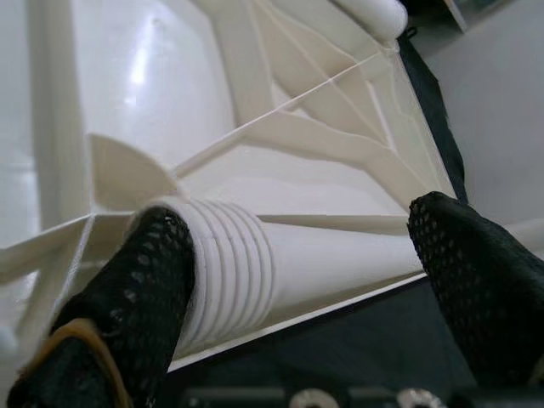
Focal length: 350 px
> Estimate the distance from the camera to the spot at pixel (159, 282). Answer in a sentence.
The spot at pixel (159, 282) lies at roughly 6.8 centimetres from the camera.
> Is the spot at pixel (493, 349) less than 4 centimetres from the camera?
nope
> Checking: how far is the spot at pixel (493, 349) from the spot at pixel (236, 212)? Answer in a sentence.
Between the spot at pixel (493, 349) and the spot at pixel (236, 212), the distance is 6.3 centimetres.
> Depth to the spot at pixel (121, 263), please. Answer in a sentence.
In camera coordinates, the spot at pixel (121, 263) has a depth of 6.5 centimetres.
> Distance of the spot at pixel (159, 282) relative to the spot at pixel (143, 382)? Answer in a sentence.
The segment joining the spot at pixel (143, 382) and the spot at pixel (159, 282) has a length of 1.8 centimetres.
